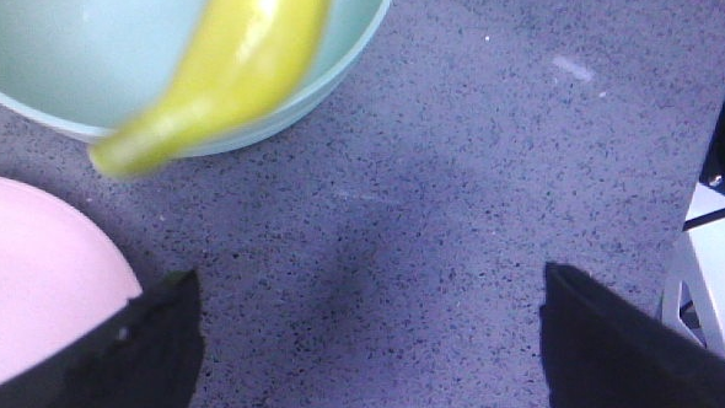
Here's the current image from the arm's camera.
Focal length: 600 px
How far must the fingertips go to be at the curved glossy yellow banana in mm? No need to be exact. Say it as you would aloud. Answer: seventy-four millimetres
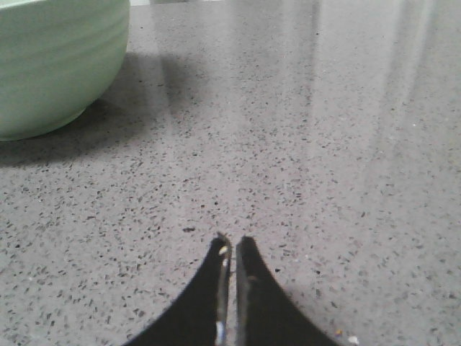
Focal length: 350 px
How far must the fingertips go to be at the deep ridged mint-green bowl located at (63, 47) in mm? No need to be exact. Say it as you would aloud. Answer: one hundred fifty-nine millimetres
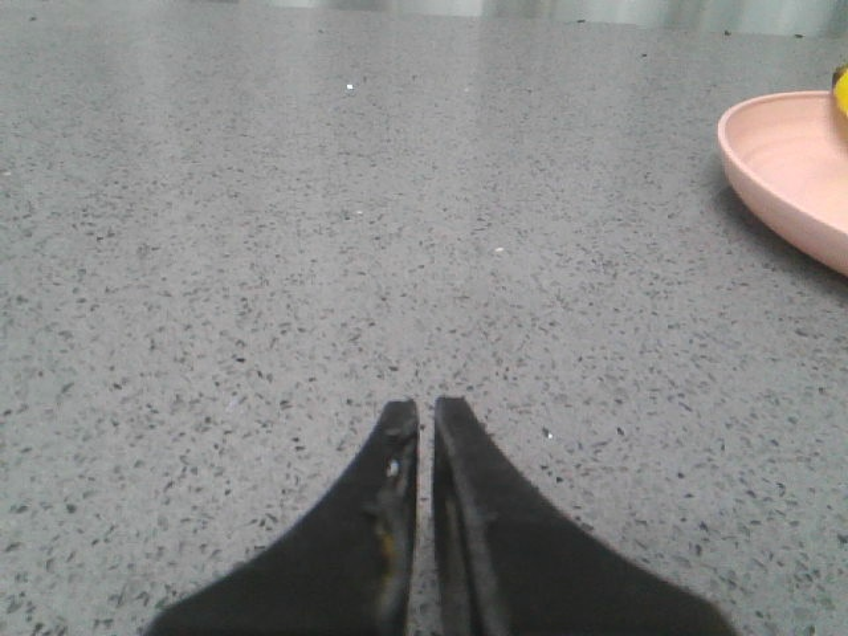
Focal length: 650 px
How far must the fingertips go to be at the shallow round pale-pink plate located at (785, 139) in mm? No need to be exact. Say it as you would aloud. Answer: three hundred sixteen millimetres
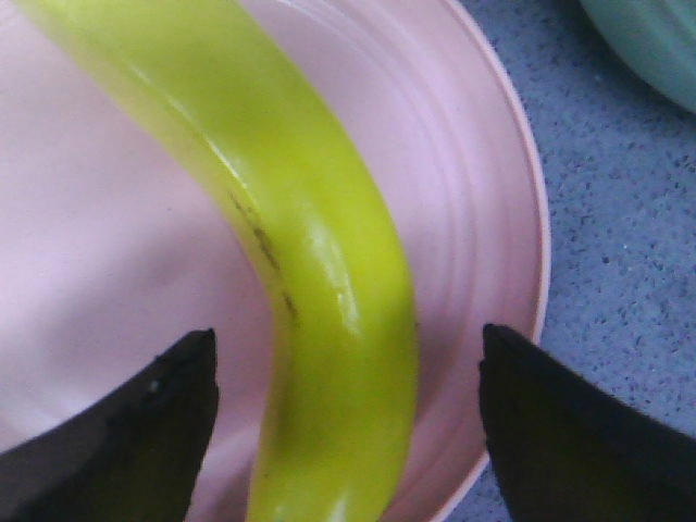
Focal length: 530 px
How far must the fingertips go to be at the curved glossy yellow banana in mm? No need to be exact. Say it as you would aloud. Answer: seventy-six millimetres
